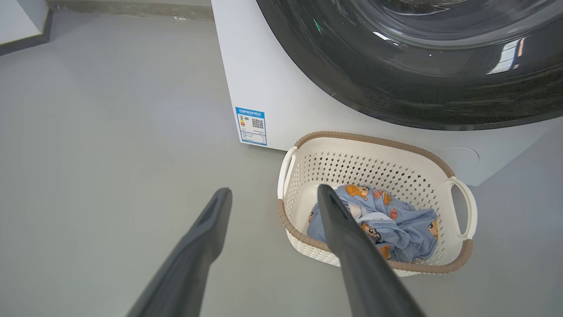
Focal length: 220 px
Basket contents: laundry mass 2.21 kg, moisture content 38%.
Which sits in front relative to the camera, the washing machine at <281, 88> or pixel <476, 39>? pixel <476, 39>
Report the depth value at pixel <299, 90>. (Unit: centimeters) 38.0 cm
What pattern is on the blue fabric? The blue fabric has orange and brown cartoon animal-like figures printed on it.
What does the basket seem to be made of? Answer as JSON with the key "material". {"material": "plastic"}
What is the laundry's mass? The laundry's mass is 2.21 kg.
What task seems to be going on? A gripper seems to be reaching for the laundry, perhaps to load or unload the washer.
